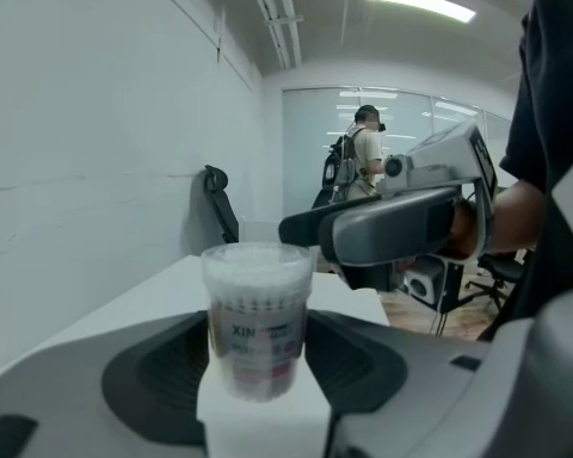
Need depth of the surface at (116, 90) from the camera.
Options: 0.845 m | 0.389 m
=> 0.389 m
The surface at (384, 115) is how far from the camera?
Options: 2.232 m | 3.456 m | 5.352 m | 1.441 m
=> 2.232 m
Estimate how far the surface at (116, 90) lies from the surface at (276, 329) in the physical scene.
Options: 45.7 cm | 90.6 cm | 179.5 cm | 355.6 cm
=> 90.6 cm
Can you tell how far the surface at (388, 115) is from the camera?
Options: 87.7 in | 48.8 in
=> 87.7 in
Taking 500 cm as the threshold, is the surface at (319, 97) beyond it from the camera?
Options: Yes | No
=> No
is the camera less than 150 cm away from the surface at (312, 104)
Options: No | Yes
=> No
